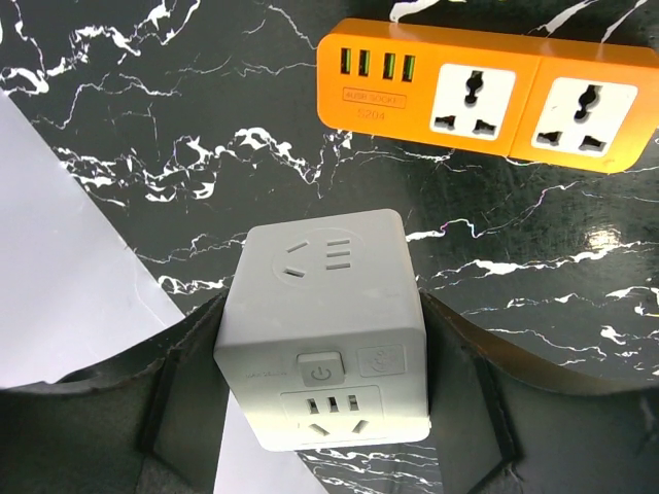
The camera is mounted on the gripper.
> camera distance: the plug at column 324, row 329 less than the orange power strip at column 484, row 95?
Yes
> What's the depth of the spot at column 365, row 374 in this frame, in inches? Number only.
4.4
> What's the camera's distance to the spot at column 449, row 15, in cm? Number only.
19.8
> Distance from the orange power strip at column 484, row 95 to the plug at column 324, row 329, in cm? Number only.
14.5
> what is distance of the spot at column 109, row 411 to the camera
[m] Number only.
0.060
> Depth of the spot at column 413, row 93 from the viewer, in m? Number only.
0.197
